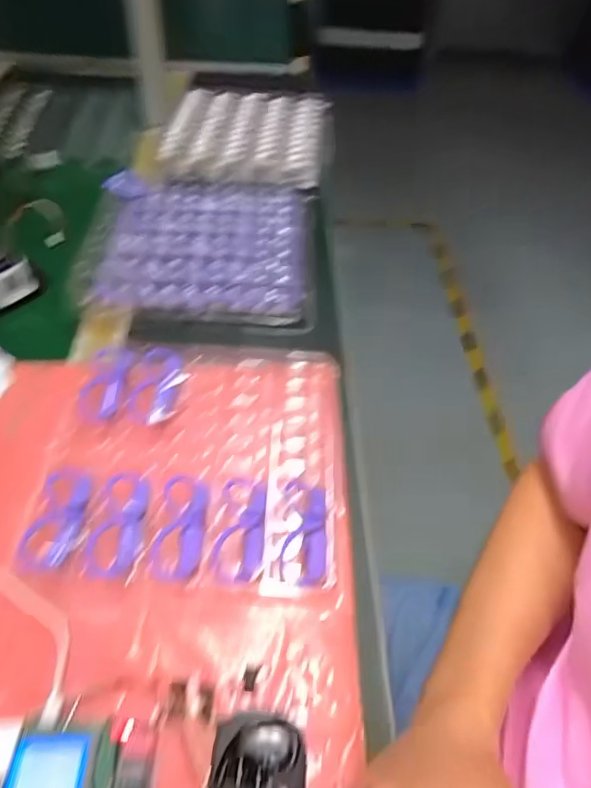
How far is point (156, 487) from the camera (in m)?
0.46
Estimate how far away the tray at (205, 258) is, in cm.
65.8
